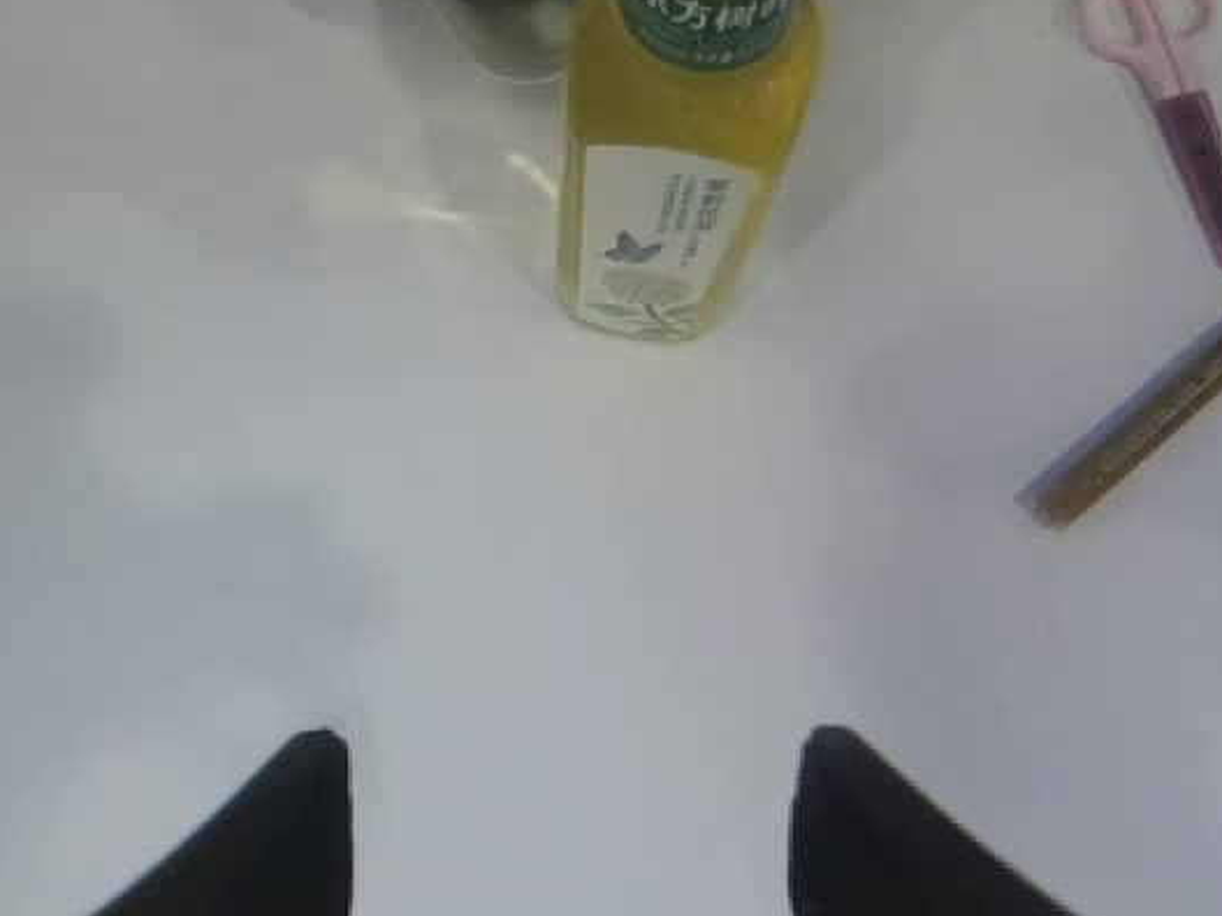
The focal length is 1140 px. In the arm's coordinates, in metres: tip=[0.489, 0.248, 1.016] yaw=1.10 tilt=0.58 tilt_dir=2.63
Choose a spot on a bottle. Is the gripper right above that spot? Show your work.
Bottle: at (692, 80)
Going straight down, the gripper lands at: (534, 775)
Error right in the image ≈ 0.030 m
Error up in the image ≈ 0.151 m
Image right, in the arm's axes = (cos(yaw), sin(yaw)) = (cos(1.10), sin(1.10)) = (0.454, 0.891)
Image up, in the arm's axes = (-sin(yaw), cos(yaw)) = (-0.891, 0.454)
Move = error right · image right + error up · image up = 0.030 · (0.454, 0.891) + 0.151 · (-0.891, 0.454) = (-0.121, 0.095) m
Target = tip + move = (0.489, 0.248) + (-0.121, 0.095) = (0.368, 0.343) m
Distance to move = √((-0.121)² + 0.095²) = 0.154 m
Lined up (within 0.02 m)? 0.154 ≥ 0.02, so no
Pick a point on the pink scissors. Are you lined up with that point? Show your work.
Pink scissors: at (1160, 52)
Going straight down, the gripper lands at: (534, 775)
Error right in the image ≈ 0.219 m
Error up in the image ≈ 0.255 m
Image right, in the arm's axes = (cos(yaw), sin(yaw)) = (cos(1.10), sin(1.10)) = (0.454, 0.891)
Image up, in the arm's axes = (-sin(yaw), cos(yaw)) = (-0.891, 0.454)
Move = error right · image right + error up · image up = 0.219 · (0.454, 0.891) + 0.255 · (-0.891, 0.454) = (-0.128, 0.311) m
Target = tip + move = (0.489, 0.248) + (-0.128, 0.311) = (0.361, 0.559) m
Distance to move = √((-0.128)² + 0.311²) = 0.336 m
Lined up (within 0.02 m)? 0.336 ≥ 0.02, so no
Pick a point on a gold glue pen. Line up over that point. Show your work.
Gold glue pen: at (1084, 481)
Going straight down, the gripper lands at: (534, 775)
Error right in the image ≈ 0.176 m
Error up in the image ≈ 0.097 m
Image right, in the arm's axes = (cos(yaw), sin(yaw)) = (cos(1.10), sin(1.10)) = (0.454, 0.891)
Image up, in the arm's axes = (-sin(yaw), cos(yaw)) = (-0.891, 0.454)
Move = error right · image right + error up · image up = 0.176 · (0.454, 0.891) + 0.097 · (-0.891, 0.454) = (-0.007, 0.201) m
Target = tip + move = (0.489, 0.248) + (-0.007, 0.201) = (0.482, 0.449) m
Distance to move = √((-0.007)² + 0.201²) = 0.201 m
Lined up to begin with (within 0.02 m)? 0.201 ≥ 0.02, so no
